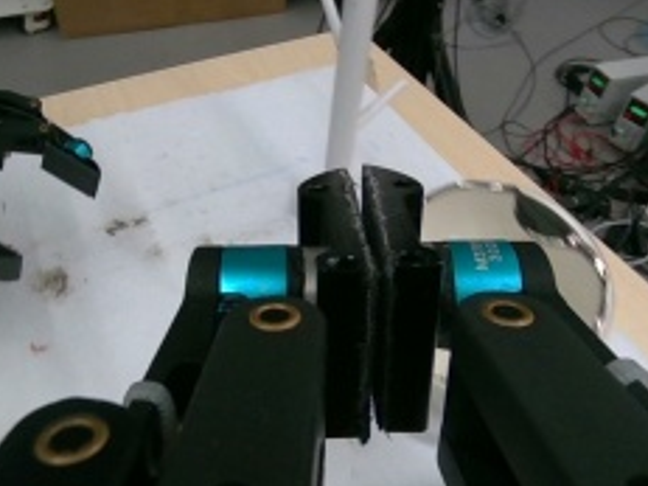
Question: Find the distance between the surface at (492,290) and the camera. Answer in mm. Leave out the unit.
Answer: 89

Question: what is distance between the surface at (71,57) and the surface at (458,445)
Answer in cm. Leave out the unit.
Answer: 195.2

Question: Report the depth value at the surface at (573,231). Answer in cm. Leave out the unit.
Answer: 32.6

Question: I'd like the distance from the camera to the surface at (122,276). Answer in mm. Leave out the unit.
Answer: 429

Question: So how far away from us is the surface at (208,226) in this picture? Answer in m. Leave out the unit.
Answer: 0.471

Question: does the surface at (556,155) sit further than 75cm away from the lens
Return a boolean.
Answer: true

